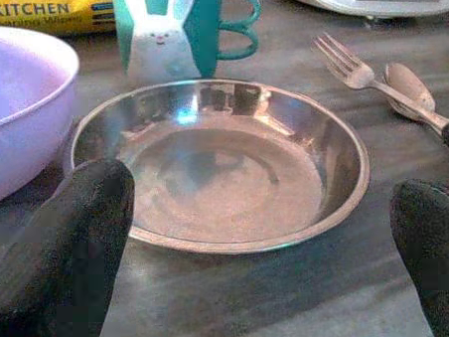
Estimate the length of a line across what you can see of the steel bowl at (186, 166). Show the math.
Physical span ≈ 15.3 cm
Endpoints: (67, 166), (369, 166)
Apparent span = 369 − 67 = 302 px
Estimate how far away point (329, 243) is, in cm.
20.2
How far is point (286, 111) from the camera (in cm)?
26.9
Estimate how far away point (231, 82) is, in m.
0.277
